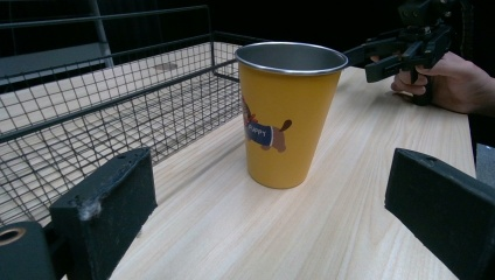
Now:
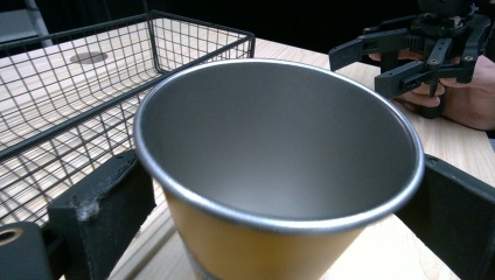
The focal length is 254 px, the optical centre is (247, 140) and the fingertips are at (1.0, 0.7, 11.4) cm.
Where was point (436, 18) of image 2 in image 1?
[415, 28]
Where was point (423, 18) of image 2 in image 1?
[406, 29]
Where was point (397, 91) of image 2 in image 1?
[381, 75]
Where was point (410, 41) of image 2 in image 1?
[398, 46]
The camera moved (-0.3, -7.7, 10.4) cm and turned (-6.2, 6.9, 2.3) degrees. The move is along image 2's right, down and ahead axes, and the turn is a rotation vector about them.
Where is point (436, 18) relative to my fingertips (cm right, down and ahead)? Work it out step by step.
Same point in image 1: (415, 28)
Lens distortion: small
With the camera's turn undone = (415, 28) rotated by (6.2, -6.9, -2.3) degrees = (377, -3)
Disparity in x = 377 - 436 = -59 px
Pixels from centre = 377 - 247 = 130 px
Depth = (focal length * move right - pixels from centre * move ahead) / disparity = (254 * (-0.3) - 130 * 10.4) / (-59) = (-76.2 - 1352) / (-59) = -1428.2 / (-59) = 24.2 cm
Right of the camera ≈ 18.1 cm
Down from the camera ≈ -11.8 cm
Offset = (right, down, depth) - fingertips = (18.1, -11.8, 24.2) - (1.0, 0.7, 11.4) = (17.1, -12.5, 12.8) cm
Would closing now pinch that exact spot? no
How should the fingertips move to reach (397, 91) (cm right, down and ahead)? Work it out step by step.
Same point in image 1: (381, 75)
Lens distortion: small
With the camera's turn undone = (381, 75) rotated by (6.2, -6.9, -2.3) degrees = (345, 44)
Disparity in x = 345 - 397 = -52 px
Pixels from centre = 345 - 247 = 98 px
Depth = (focal length * move right - pixels from centre * move ahead) / disparity = (254 * (-0.3) - 98 * 10.4) / (-52) = (-76.2 - 1019.2) / (-52) = -1095.4 / (-52) = 21.1 cm
Right of the camera = (x - centre x) * depth / focal length = (397 - 247) * 21.1 / 254 = 12.5 cm
Down from the camera = (y - centre y) * depth / focal length = (91 - 140) * 21.1 / 254 = -4.1 cm
Offset = (right, down, depth) - fingertips = (12.5, -4.1, 21.1) - (1.0, 0.7, 11.4) = (11.5, -4.8, 9.7) cm
Would closing now pinch that exact spot? no
